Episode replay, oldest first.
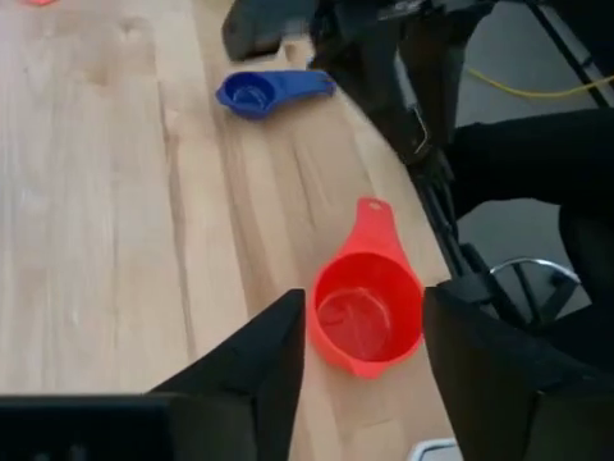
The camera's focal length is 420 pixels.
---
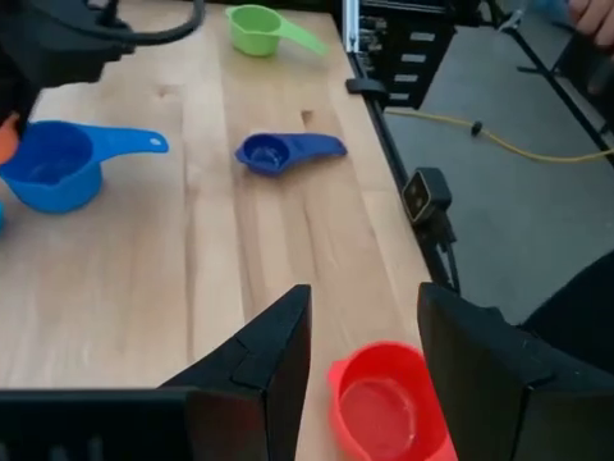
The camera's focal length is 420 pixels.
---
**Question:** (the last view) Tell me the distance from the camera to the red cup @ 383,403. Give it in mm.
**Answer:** 323

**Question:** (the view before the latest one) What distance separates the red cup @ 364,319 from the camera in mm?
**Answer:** 330

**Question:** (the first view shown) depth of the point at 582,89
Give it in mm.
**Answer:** 1929

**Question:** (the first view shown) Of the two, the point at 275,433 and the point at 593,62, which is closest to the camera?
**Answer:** point at 275,433

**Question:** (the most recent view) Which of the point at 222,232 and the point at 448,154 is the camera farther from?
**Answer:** point at 448,154

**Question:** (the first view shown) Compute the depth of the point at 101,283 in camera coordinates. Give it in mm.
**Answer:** 318

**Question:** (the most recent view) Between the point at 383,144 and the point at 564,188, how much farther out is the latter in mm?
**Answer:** 1275

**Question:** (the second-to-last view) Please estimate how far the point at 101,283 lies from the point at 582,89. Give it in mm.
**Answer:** 2313

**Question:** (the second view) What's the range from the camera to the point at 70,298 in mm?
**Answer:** 343

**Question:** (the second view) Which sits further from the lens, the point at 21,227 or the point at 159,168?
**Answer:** point at 159,168

